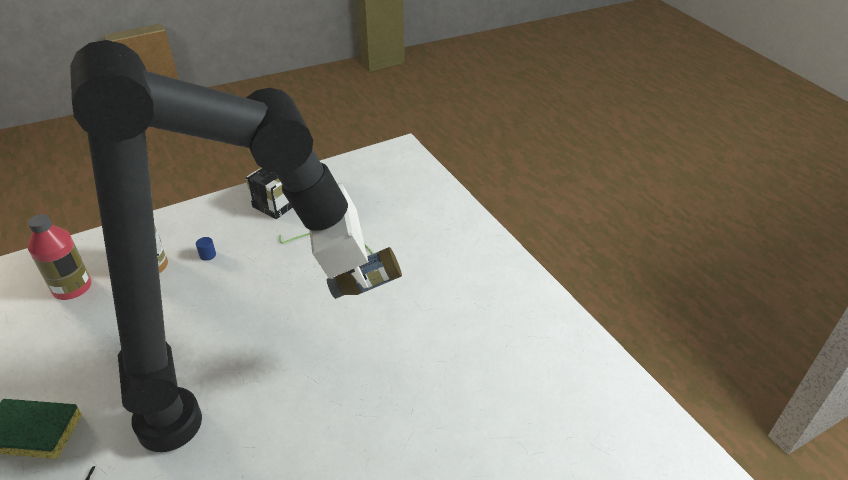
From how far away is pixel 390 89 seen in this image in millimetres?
3367

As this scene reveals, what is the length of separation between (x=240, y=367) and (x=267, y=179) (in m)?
0.385

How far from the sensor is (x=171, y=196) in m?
2.710

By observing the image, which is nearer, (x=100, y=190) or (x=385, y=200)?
(x=100, y=190)

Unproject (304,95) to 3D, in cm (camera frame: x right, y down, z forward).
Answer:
(-59.8, -72.3, 332.3)

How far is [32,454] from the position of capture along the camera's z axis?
2.909ft

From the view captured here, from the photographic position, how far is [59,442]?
0.890 m

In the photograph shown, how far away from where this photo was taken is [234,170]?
9.333 ft

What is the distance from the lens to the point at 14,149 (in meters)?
2.967

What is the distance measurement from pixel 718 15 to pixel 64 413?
397.0cm

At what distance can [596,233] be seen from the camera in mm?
2534

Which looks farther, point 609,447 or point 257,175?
point 257,175

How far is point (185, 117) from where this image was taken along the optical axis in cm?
63.9

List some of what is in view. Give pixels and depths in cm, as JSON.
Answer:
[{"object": "cylinder", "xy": [205, 248], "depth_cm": 116.1}]

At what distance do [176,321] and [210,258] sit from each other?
14.6 centimetres

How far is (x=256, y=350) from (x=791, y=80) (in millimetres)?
3379

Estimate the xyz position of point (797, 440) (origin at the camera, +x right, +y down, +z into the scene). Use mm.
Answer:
(1004, 539, 1785)

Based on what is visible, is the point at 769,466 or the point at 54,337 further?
the point at 769,466
